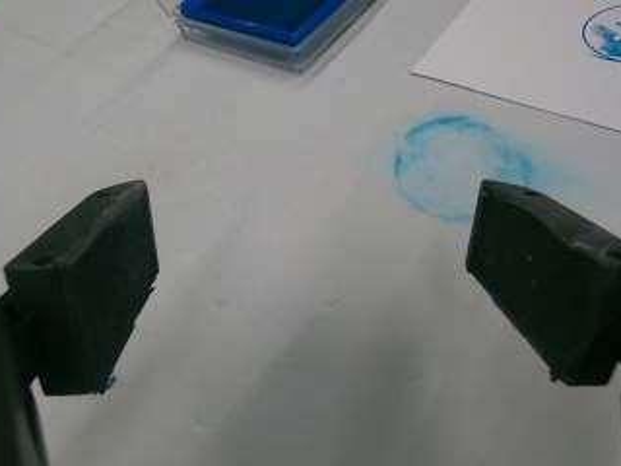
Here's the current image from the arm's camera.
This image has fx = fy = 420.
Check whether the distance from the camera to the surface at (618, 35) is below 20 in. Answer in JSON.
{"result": true}
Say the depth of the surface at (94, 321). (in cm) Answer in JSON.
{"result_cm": 7.2}
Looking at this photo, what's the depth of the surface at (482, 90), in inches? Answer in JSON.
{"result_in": 6.7}
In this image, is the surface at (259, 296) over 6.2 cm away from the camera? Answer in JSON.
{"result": true}
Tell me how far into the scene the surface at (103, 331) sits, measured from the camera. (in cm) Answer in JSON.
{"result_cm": 7.6}
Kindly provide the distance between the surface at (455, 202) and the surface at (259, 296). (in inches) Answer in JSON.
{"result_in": 2.9}
